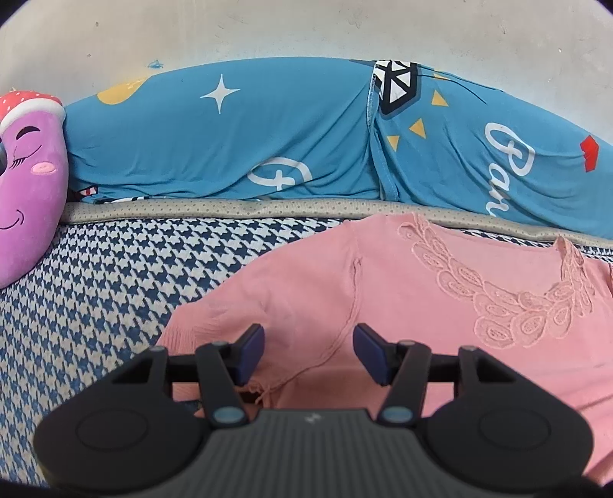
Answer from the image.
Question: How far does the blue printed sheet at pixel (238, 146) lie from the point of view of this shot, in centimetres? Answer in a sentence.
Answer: The blue printed sheet at pixel (238, 146) appears at a camera distance of 30.0 cm.

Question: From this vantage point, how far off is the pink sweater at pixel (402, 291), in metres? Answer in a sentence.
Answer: Measured from the camera, the pink sweater at pixel (402, 291) is 0.227 m away.

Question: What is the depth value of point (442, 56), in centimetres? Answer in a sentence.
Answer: Point (442, 56) sits 28.1 cm from the camera.

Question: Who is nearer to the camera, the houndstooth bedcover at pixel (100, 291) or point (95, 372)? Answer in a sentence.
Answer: Of the houndstooth bedcover at pixel (100, 291) and point (95, 372), nearest the camera position is point (95, 372).

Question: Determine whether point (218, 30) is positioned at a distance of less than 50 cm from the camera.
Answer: Yes.

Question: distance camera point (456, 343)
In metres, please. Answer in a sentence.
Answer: From the viewpoint of this photo, point (456, 343) is 0.194 m away.

